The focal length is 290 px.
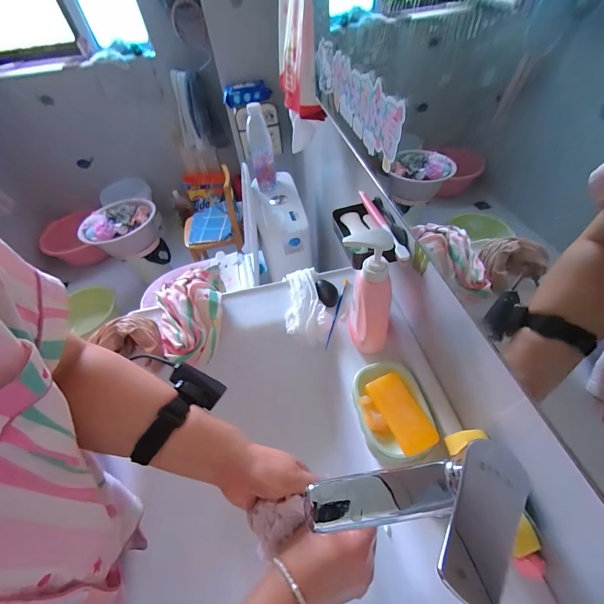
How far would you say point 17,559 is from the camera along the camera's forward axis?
0.190 m

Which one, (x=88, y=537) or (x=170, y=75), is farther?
(x=170, y=75)

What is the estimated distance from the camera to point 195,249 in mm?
1611

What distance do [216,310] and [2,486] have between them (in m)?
0.339

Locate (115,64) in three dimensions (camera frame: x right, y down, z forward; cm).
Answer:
(-108.1, -137.3, 166.7)

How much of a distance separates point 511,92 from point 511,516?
2.361m

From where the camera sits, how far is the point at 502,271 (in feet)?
1.686

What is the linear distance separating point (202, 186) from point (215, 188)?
0.103 m

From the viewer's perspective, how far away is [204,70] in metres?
1.500

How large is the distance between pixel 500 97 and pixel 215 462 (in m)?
2.457

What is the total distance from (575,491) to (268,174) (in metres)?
0.989

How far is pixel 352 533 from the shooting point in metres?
0.284

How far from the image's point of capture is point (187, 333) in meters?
0.473

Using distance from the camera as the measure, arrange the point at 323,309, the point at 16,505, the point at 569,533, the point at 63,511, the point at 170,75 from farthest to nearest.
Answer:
the point at 170,75, the point at 323,309, the point at 569,533, the point at 63,511, the point at 16,505

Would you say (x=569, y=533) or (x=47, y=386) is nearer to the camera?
(x=47, y=386)

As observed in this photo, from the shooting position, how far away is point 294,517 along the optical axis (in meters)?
0.311

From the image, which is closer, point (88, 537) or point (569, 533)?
point (88, 537)

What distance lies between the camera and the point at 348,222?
51.3cm

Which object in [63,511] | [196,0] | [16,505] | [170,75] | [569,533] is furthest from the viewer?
[170,75]

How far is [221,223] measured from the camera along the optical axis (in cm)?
163.3

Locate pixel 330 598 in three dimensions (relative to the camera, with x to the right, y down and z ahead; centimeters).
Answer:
(2.8, 28.4, 27.7)

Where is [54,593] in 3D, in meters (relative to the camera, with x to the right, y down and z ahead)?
(-0.174, 0.205, 0.203)

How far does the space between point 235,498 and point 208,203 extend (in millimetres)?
2195
